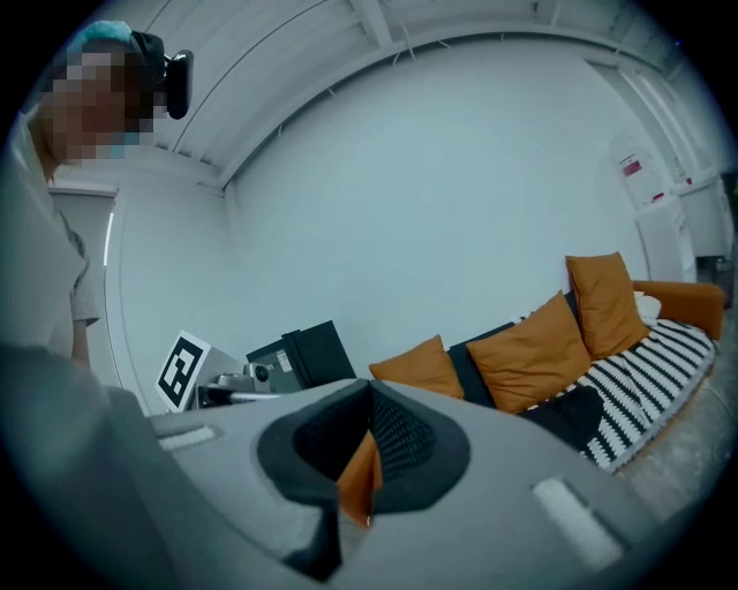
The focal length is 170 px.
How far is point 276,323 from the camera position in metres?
1.252

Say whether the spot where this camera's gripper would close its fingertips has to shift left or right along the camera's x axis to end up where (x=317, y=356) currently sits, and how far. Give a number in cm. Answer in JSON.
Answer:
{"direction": "left", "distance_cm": 27.2}

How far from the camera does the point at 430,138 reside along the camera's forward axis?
783 millimetres

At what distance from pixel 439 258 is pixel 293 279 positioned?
0.949 meters

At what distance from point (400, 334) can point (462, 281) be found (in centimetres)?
43.6

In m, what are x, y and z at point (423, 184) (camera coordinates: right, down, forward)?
(0.280, -0.597, 0.834)

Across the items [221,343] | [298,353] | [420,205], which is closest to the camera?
[298,353]

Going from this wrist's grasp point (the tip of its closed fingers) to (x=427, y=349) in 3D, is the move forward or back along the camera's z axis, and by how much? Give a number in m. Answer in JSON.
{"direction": "forward", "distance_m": 0.699}

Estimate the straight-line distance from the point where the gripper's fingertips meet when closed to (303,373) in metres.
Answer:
0.754

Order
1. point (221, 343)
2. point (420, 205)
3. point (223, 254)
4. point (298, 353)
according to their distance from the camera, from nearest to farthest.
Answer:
point (298, 353)
point (420, 205)
point (221, 343)
point (223, 254)

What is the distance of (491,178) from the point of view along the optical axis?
71.2 cm

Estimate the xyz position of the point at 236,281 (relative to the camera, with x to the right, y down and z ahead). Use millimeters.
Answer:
(-1150, -113, 1270)

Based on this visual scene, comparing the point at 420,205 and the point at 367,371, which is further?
the point at 367,371

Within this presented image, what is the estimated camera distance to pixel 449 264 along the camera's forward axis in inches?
33.05

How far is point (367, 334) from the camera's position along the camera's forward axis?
1.016 m

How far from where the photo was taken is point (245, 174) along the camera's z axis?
1274 mm

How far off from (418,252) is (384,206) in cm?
32.4

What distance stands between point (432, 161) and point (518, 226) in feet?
1.874

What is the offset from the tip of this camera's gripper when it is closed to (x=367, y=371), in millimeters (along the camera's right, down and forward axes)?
(-23, 428, 934)

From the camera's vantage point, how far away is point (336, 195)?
3.287 feet

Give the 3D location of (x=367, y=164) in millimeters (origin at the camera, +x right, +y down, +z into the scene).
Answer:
(-29, -799, 919)

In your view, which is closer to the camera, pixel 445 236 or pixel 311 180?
pixel 445 236

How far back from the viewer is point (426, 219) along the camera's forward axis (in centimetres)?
85.2

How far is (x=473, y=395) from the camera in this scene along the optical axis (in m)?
0.726

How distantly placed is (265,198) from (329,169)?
0.622 m

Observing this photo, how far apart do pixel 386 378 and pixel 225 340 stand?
1.155m

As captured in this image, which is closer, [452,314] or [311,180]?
[452,314]
